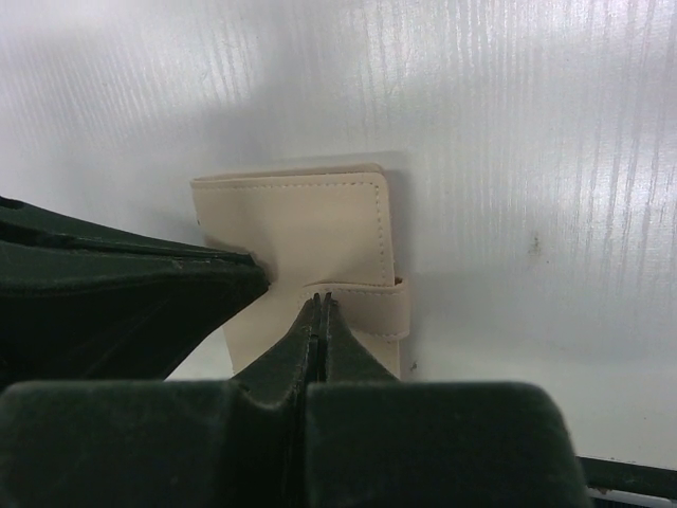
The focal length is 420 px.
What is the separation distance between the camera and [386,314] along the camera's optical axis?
14.8 cm

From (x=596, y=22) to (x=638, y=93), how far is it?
0.074 ft

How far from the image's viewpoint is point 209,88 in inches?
6.06

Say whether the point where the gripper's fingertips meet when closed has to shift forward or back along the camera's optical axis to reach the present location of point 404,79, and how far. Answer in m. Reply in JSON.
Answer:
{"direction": "back", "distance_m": 0.018}

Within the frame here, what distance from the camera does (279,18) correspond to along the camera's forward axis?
0.137 m

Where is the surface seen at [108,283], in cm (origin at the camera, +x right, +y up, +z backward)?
(-6.2, -0.7, -10.9)

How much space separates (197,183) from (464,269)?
4.08 inches

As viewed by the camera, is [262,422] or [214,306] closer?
[262,422]

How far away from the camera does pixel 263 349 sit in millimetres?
178

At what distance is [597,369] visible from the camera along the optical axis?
0.143m

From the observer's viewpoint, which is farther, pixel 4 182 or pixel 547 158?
pixel 4 182

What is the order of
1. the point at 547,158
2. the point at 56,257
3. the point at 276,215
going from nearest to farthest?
the point at 56,257 < the point at 547,158 < the point at 276,215

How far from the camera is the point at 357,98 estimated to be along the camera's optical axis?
0.452 ft

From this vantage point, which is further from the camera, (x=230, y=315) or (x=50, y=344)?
(x=230, y=315)

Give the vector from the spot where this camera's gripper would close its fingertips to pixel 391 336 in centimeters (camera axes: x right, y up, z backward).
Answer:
(2.4, -0.9, -0.2)

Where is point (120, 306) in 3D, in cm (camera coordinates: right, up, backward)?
(-6.2, -1.4, -11.6)

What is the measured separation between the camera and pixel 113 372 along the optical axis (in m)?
0.125

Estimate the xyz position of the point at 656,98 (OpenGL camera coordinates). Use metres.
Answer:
(0.086, 0.043, -0.112)

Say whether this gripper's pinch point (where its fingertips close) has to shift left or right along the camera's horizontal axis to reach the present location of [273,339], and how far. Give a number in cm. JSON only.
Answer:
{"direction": "left", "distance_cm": 2.2}

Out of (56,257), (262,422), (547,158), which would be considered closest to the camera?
(262,422)

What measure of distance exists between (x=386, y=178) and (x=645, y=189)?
3.05 inches

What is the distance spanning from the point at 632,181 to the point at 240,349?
158mm

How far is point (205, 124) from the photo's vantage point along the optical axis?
16.0 centimetres

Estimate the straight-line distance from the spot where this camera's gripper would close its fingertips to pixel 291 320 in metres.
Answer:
0.022

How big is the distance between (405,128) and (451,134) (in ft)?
0.049

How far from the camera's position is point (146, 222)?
7.35 inches

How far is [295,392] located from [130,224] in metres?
0.153
